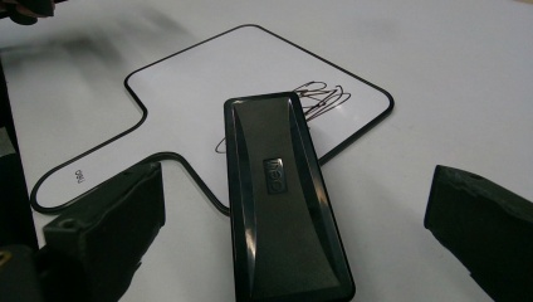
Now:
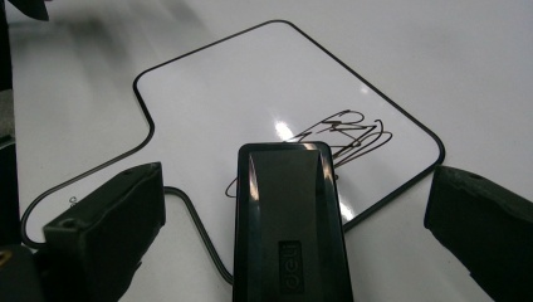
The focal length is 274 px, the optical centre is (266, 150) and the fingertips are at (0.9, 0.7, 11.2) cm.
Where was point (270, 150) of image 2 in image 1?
[249, 101]
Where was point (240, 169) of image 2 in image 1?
[226, 117]
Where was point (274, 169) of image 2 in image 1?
[254, 114]
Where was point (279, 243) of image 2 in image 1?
[264, 161]
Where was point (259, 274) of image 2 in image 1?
[251, 190]
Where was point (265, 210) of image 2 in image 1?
[250, 142]
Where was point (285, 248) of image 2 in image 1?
[269, 163]
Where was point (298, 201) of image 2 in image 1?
[276, 133]
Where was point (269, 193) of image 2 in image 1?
[252, 130]
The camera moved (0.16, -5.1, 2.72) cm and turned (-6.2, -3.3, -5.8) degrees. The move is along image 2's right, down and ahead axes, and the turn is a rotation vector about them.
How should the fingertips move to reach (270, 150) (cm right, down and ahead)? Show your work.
Same point in image 1: (249, 101)
Lens distortion: small
Without the rotation = (249, 101) rotated by (6.2, 3.3, 5.8) degrees = (271, 69)
Parallax in y = 69 - 150 = -81 px
Pixels from centre = 69 - 150 = -81 px
Depth = (focal length * move down - pixels from centre * move ahead) / parallax = (274 * (-5.1) - (-81) * 2.72) / (-81) = (-1397.4 - (-220.32)) / (-81) = -1177.08 / (-81) = 14.5 cm
Right of the camera = (x - centre x) * depth / focal length = (270 - 266) * 14.5 / 274 = 0.2 cm
Down from the camera = (y - centre y) * depth / focal length = (150 - 150) * 14.5 / 274 = 0.0 cm
From the fingertips = (right, down, depth) - fingertips = (0.2, 0.0, 14.5) - (0.9, 0.7, 11.2) = (-0.7, -0.7, 3.3) cm
If I closed now, would that point be between the fingertips? no
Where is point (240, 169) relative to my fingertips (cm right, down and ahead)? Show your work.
Same point in image 1: (226, 117)
Lens distortion: small
Without the rotation = (226, 117) rotated by (6.2, 3.3, 5.8) degrees = (246, 84)
Parallax in y = 84 - 169 = -85 px
Pixels from centre = 84 - 150 = -66 px
Depth = (focal length * move down - pixels from centre * move ahead) / parallax = (274 * (-5.1) - (-66) * 2.72) / (-85) = (-1397.4 - (-179.52)) / (-85) = -1217.88 / (-85) = 14.3 cm
Right of the camera = (x - centre x) * depth / focal length = (240 - 266) * 14.3 / 274 = -1.4 cm
Down from the camera = (y - centre y) * depth / focal length = (169 - 150) * 14.3 / 274 = 1.0 cm
From the fingertips = (right, down, depth) - fingertips = (-1.4, 1.0, 14.3) - (0.9, 0.7, 11.2) = (-2.3, 0.3, 3.1) cm
If I closed now, would that point be between the fingertips? no
